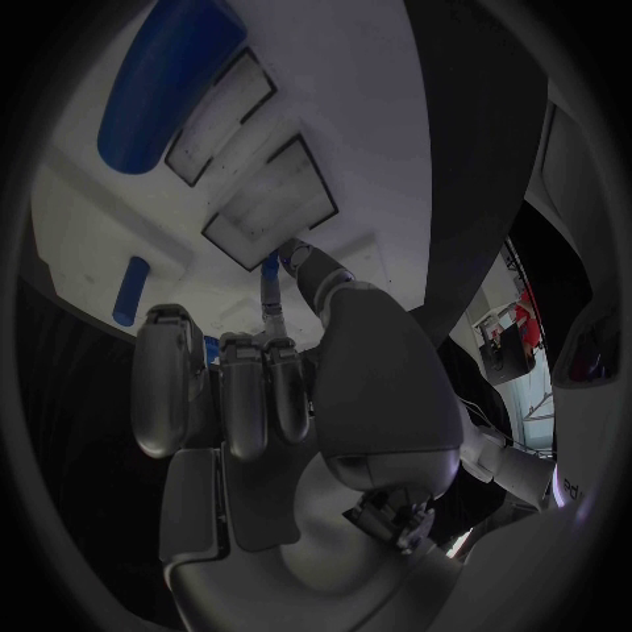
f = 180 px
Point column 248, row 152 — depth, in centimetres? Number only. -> 7.1
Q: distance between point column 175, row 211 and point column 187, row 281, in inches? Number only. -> 2.5
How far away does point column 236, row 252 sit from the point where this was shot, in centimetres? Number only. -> 9.8
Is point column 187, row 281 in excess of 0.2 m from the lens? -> no
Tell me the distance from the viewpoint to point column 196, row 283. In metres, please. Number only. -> 0.139
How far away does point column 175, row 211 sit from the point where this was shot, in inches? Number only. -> 3.3
